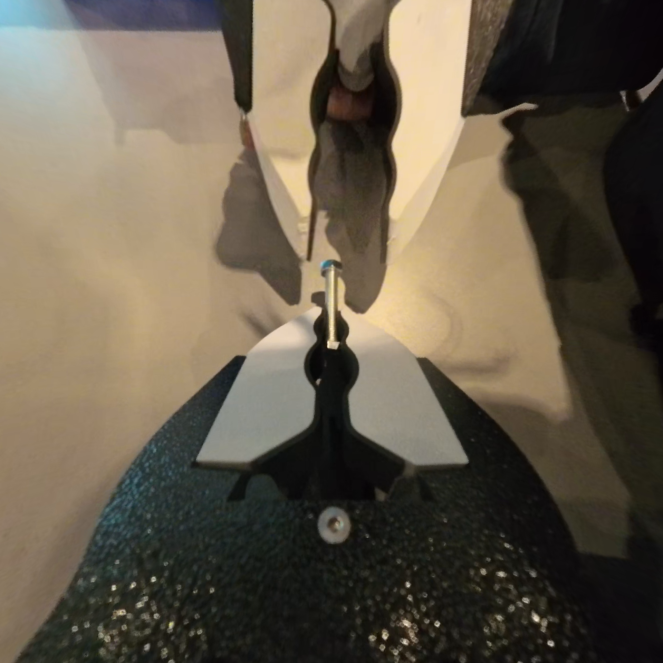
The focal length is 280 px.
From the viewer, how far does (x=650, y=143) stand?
0.471 feet

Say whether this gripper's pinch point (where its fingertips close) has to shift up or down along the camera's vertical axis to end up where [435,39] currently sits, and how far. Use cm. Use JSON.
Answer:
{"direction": "up", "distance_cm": 8.8}

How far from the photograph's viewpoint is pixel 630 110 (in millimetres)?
199

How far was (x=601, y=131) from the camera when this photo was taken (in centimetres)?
19.3

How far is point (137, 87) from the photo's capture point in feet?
0.596

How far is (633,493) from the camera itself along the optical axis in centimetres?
13.1

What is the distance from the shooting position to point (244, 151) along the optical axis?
0.173m

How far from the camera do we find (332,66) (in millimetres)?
99

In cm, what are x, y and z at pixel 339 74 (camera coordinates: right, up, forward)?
(0.4, 12.5, 13.5)

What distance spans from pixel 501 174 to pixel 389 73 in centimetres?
12.2

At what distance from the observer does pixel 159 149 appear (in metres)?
0.170

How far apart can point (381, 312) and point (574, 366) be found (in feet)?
0.345

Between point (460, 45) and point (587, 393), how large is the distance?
0.536 ft

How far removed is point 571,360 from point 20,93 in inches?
14.31

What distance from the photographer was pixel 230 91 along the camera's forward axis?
186 millimetres

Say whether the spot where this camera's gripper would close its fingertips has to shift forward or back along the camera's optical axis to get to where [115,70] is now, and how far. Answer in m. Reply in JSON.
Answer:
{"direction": "forward", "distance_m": 0.041}

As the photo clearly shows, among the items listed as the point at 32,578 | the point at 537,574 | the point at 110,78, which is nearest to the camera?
the point at 537,574

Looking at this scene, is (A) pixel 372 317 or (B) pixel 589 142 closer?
(A) pixel 372 317

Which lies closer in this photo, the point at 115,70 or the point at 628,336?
the point at 628,336

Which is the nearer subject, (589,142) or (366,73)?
(366,73)

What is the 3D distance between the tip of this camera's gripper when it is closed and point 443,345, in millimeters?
61

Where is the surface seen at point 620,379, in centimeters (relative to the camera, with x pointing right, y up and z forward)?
(15.2, -2.5, 14.6)

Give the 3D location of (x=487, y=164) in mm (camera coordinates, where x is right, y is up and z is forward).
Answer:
(101, 109, 181)

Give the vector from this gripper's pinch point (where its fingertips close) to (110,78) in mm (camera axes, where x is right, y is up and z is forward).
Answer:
(-145, 157, 39)

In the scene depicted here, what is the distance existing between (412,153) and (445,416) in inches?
3.63

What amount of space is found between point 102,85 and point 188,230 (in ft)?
0.411

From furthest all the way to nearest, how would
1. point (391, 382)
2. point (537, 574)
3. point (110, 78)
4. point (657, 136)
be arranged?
point (110, 78), point (657, 136), point (391, 382), point (537, 574)
